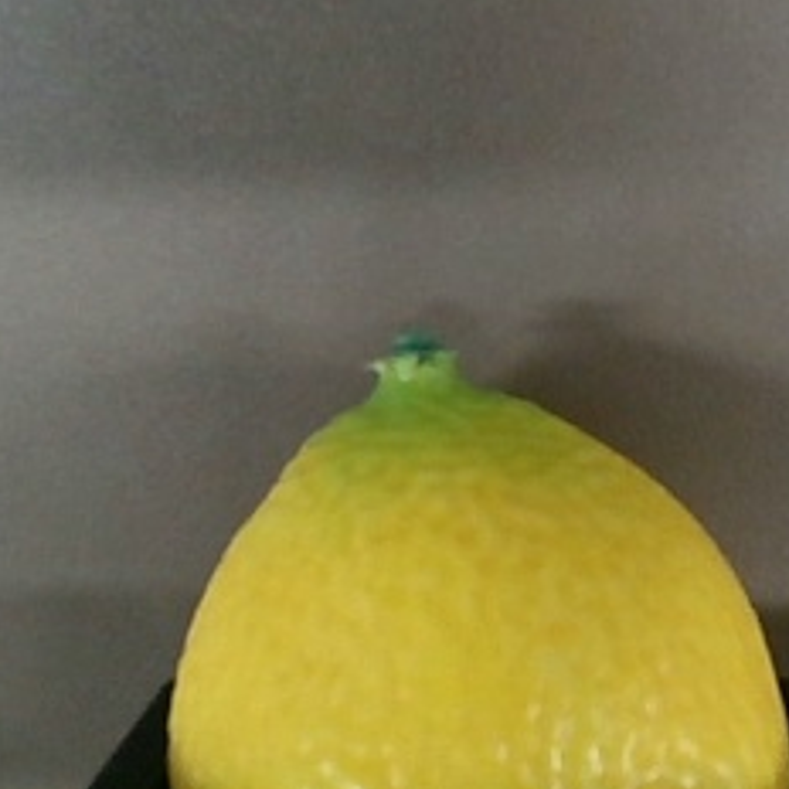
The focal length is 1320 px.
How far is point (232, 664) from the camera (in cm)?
12.1
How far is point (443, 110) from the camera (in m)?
0.146
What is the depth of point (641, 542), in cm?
12.6
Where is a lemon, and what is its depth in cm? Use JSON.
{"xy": [481, 760], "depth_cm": 10.9}
